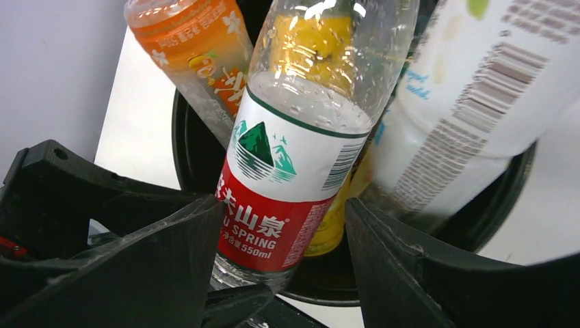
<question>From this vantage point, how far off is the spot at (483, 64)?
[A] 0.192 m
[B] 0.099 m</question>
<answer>[B]</answer>
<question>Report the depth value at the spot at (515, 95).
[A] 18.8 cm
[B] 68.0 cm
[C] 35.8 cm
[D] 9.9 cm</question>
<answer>[D]</answer>
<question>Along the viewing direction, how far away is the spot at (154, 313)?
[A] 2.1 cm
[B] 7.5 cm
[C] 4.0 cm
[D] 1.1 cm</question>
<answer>[B]</answer>
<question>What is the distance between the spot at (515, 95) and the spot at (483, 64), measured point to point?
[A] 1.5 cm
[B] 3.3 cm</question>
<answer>[A]</answer>
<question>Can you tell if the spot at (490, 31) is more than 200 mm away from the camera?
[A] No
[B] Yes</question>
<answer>[A]</answer>
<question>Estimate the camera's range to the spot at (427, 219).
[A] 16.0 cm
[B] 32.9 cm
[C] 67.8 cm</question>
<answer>[A]</answer>
